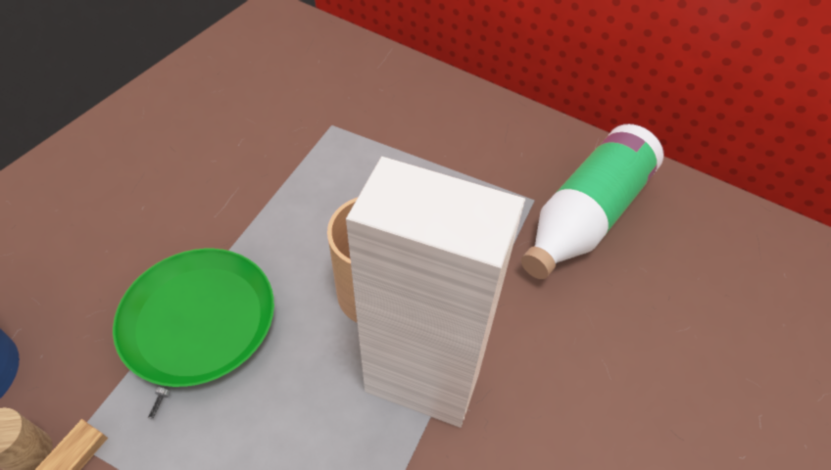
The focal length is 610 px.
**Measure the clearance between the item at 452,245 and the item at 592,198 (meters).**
0.111 meters

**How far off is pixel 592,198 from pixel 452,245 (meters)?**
0.310 meters

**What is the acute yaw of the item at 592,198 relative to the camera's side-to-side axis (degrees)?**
51 deg

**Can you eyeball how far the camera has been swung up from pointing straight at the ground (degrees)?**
36 deg

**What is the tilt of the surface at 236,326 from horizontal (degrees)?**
0 deg

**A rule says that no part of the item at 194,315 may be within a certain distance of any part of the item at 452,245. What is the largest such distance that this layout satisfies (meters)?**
0.100 meters

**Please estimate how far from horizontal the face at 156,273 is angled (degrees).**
47 deg

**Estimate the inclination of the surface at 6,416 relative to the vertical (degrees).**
90 deg

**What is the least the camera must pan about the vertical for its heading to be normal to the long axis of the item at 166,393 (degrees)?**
78 deg

